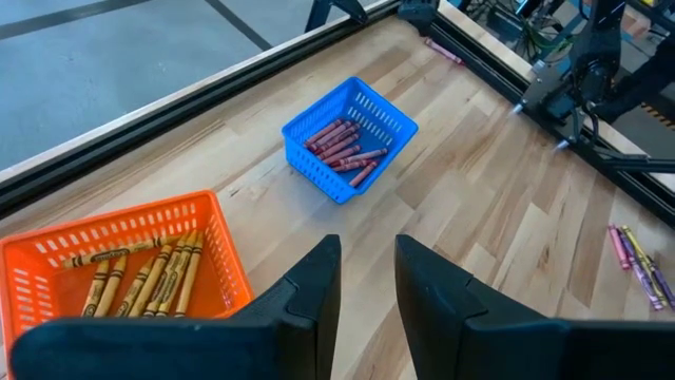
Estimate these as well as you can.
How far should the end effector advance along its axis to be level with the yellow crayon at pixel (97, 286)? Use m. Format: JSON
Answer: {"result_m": 0.142}
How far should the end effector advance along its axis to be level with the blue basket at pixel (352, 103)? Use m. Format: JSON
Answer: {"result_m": 0.394}
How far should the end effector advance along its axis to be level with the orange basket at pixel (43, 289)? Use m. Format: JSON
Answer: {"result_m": 0.127}
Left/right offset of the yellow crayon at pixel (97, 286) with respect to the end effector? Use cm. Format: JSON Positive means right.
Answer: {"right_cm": -21.3}
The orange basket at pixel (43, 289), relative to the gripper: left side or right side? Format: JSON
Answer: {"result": "left"}
